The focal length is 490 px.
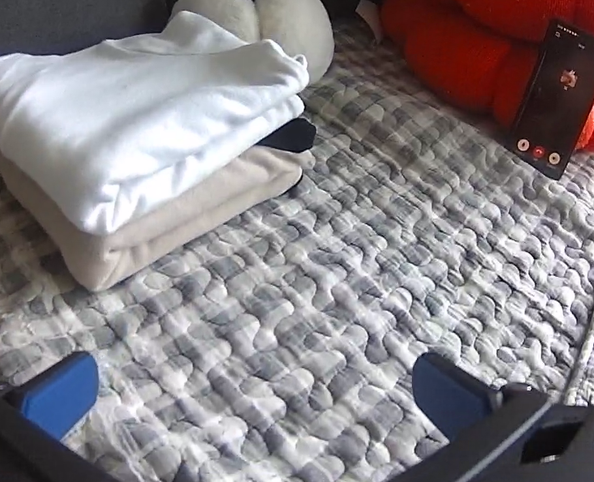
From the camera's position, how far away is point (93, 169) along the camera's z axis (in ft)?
0.74

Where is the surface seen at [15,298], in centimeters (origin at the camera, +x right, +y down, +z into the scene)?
(-17.1, 3.5, 26.2)

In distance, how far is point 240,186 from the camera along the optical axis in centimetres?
32.1

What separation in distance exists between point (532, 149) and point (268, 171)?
309mm

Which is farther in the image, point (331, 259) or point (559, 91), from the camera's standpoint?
point (559, 91)

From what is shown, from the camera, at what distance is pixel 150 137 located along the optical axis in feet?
0.81

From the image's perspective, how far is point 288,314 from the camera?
30.2cm

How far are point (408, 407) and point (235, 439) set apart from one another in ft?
0.34

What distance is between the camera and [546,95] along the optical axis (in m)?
0.44

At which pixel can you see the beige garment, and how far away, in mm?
(188, 207), 296 mm

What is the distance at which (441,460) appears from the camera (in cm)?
7.2

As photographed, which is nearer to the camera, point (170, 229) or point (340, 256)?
point (170, 229)

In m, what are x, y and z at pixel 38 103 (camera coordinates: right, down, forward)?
(-0.149, -0.081, 0.248)

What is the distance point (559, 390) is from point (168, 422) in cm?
25.7

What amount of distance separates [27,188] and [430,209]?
30.8cm

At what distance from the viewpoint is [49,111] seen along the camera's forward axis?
0.808 feet

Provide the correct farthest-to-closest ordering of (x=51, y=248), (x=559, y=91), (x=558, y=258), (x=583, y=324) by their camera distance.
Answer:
(x=559, y=91)
(x=558, y=258)
(x=583, y=324)
(x=51, y=248)

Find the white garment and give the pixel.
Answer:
(136, 109)

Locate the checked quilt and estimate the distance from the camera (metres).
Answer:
[326, 253], 0.342 metres

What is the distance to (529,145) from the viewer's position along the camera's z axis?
0.47 meters
